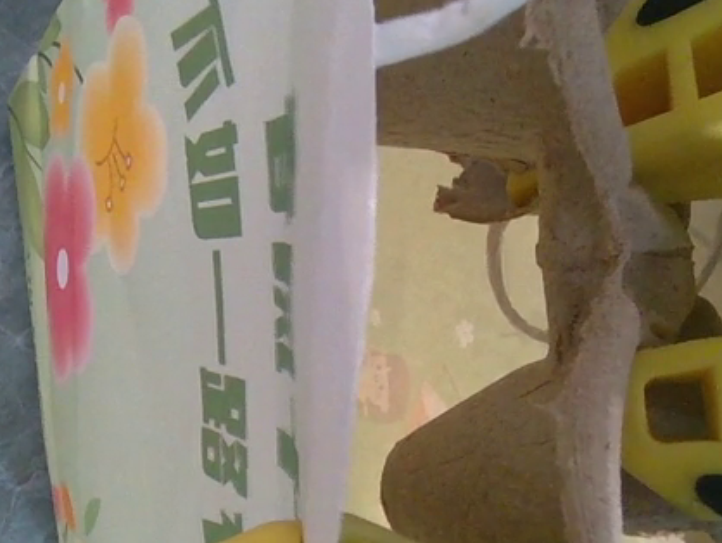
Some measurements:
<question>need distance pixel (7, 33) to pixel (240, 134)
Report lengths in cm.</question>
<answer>Around 24.5 centimeters, point to point.</answer>
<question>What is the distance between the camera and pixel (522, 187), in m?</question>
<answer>It's about 0.130 meters away.</answer>
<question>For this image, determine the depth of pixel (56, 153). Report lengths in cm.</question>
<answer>Pixel (56, 153) sits about 22.5 centimeters away.</answer>
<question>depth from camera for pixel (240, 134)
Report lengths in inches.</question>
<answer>Depth: 4.4 inches.</answer>
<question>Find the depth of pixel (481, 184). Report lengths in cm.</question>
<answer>The depth is 14.2 centimeters.</answer>
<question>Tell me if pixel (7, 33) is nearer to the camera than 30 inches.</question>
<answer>Yep</answer>
